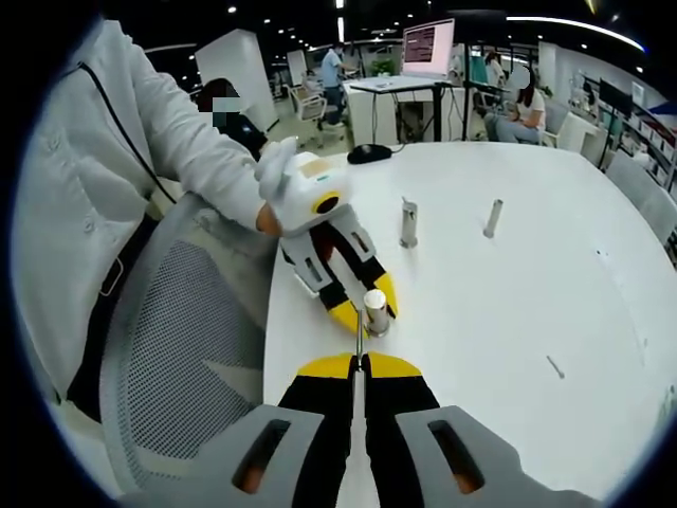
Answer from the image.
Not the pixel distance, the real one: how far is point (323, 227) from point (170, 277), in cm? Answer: ~19.7cm
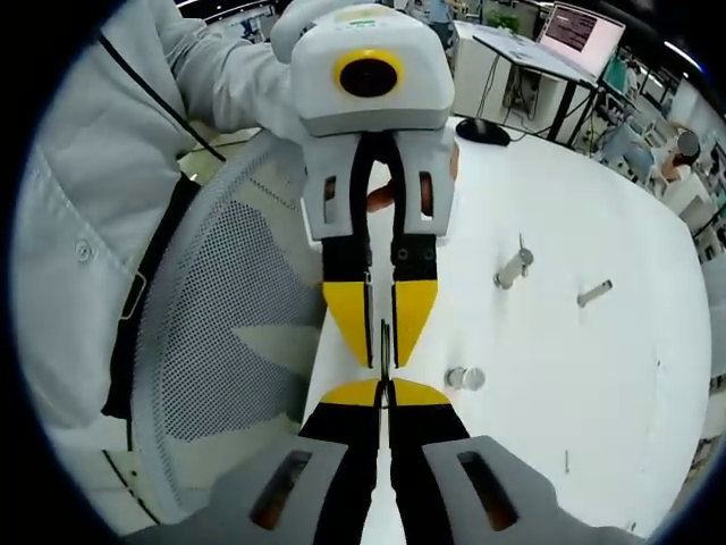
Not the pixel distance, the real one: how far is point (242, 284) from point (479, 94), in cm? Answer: ~206.3cm
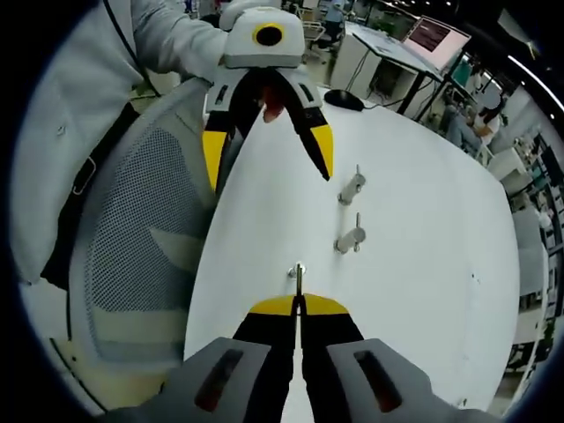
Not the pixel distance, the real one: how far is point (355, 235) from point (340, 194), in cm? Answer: ~10.7cm
